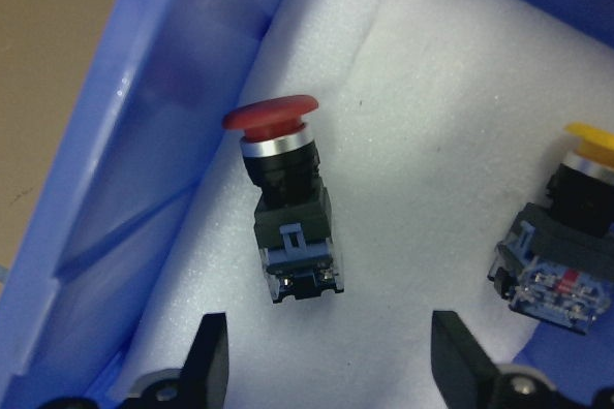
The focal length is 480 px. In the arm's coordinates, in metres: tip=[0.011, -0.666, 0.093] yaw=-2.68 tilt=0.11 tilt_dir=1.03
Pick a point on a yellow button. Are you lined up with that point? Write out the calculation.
Yellow button: at (571, 232)
Spot straight below the gripper: (328, 294)
Gap right in the image ≈ 0.092 m
Gap up in the image ≈ 0.026 m
Image right, in the arm's axes = (cos(yaw), sin(yaw)) = (cos(-2.68), sin(-2.68)) = (-0.895, -0.445)
Image up, in the arm's axes = (-sin(yaw), cos(yaw)) = (0.445, -0.895)
Move = gap right * image right + gap up * image up = 0.092 * (-0.895, -0.445) + 0.026 * (0.445, -0.895) = (-0.071, -0.064) m
New position = tip + move = (0.011, -0.666) + (-0.071, -0.064) = (-0.060, -0.730) m
Length of the move = sqrt((-0.071)^2 + (-0.064)^2) = 0.096 m
Lined up (within 0.02 m)? 0.096 >= 0.02, so no
